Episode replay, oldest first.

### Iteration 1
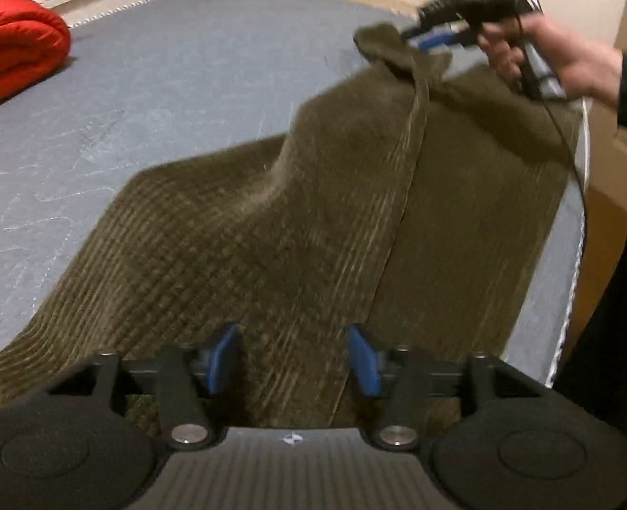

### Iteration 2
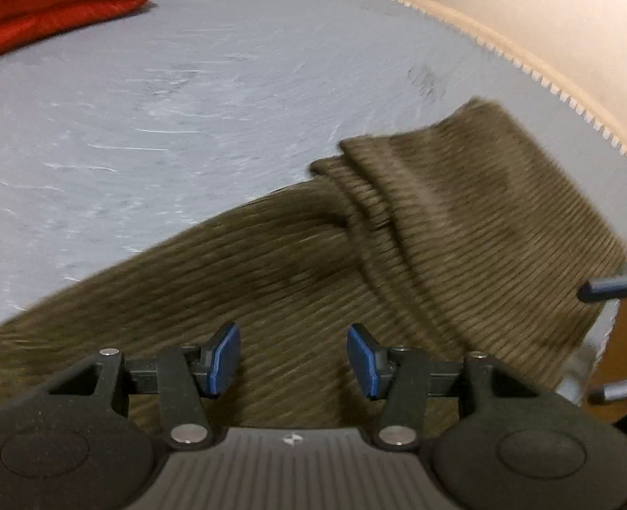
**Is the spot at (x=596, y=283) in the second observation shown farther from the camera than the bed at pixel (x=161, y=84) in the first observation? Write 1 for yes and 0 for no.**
0


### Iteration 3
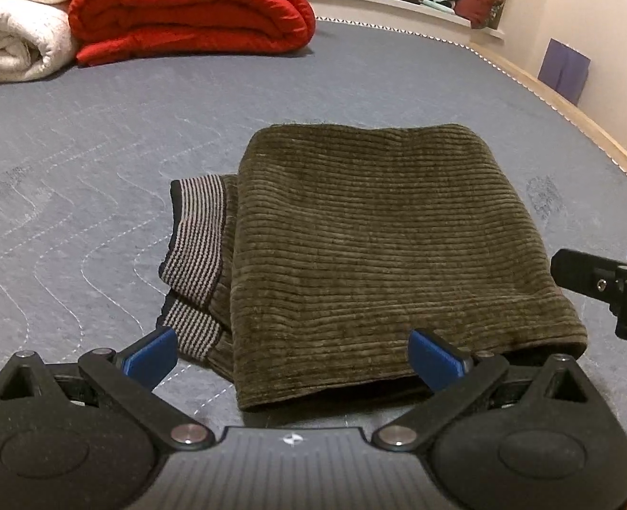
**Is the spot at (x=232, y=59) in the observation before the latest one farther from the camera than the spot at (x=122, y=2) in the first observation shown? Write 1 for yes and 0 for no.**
0

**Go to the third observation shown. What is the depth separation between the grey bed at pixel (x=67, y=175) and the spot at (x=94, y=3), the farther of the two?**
0.162 m

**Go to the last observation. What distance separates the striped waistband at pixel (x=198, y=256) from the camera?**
0.235 m

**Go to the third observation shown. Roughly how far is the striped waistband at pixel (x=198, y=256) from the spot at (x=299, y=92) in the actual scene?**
0.466 m

